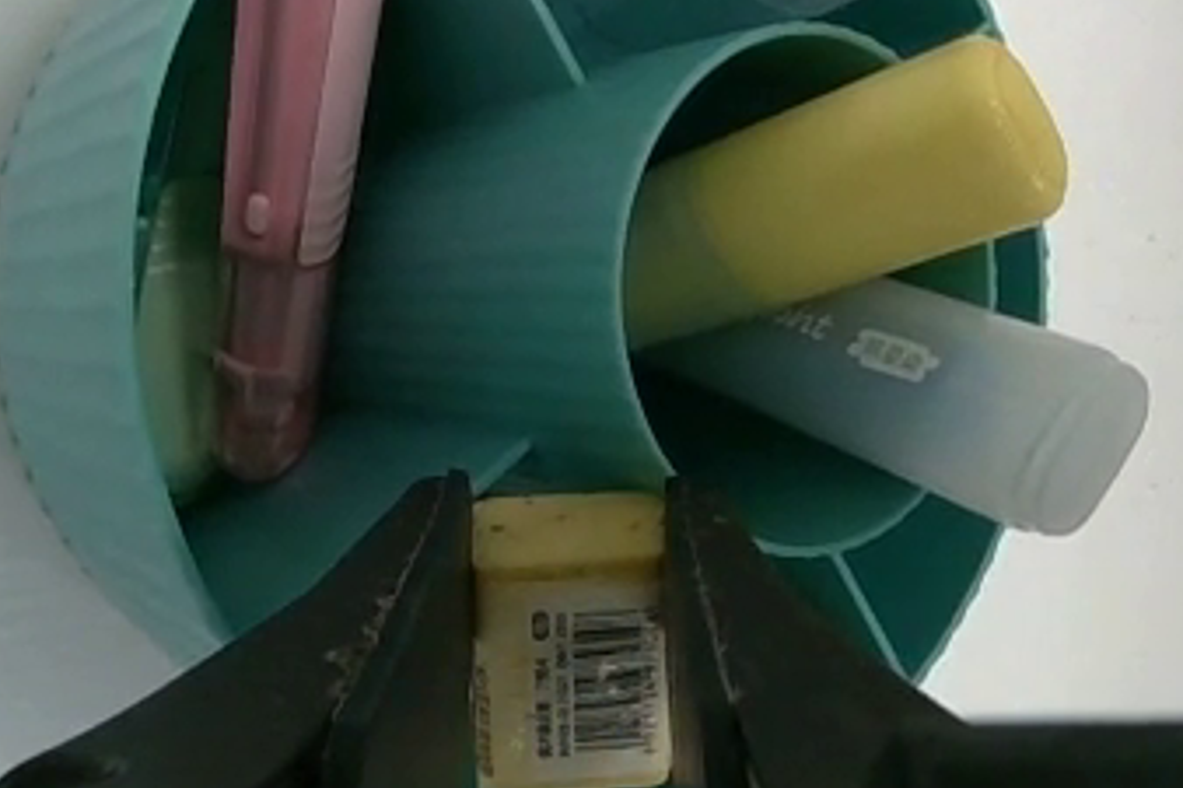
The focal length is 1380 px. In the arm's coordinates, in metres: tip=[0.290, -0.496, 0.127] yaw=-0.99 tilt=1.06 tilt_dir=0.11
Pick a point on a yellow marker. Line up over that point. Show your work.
Yellow marker: at (939, 152)
Spot straight below the gripper: (567, 515)
Gap right in the picture ≈ 0.035 m
Gap up in the picture ≈ 0.039 m
Picture right, in the arm's axes = (cos(yaw), sin(yaw)) = (cos(-0.99), sin(-0.99)) = (0.549, -0.836)
Picture up, in the arm's axes = (-sin(yaw), cos(yaw)) = (0.836, 0.549)
Move = gap right * picture right + gap up * picture up = 0.035 * (0.549, -0.836) + 0.039 * (0.836, 0.549) = (0.052, -0.008) m
Goal = tip + move = (0.290, -0.496) + (0.052, -0.008) = (0.342, -0.504) m
Length of the move = sqrt(0.052^2 + (-0.008)^2) = 0.053 m
Lined up before the move (within 0.02 m)? 0.053 >= 0.02, so no
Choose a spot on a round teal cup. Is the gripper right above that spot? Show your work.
Round teal cup: at (481, 358)
Spot straight below the gripper: (567, 515)
Gap right in the picture ≈ 0.002 m
Gap up in the picture ≈ 0.017 m
Picture right, in the arm's axes = (cos(yaw), sin(yaw)) = (cos(-0.99), sin(-0.99)) = (0.549, -0.836)
Picture up, in the arm's axes = (-sin(yaw), cos(yaw)) = (0.836, 0.549)
Move = gap right * picture right + gap up * picture up = 0.002 * (0.549, -0.836) + 0.017 * (0.836, 0.549) = (0.015, 0.008) m
Goal = tip + move = (0.290, -0.496) + (0.015, 0.008) = (0.305, -0.488) m
Length of the move = sqrt(0.015^2 + 0.008^2) = 0.017 m
Lined up (within 0.02 m)? 0.017 < 0.02, so yes
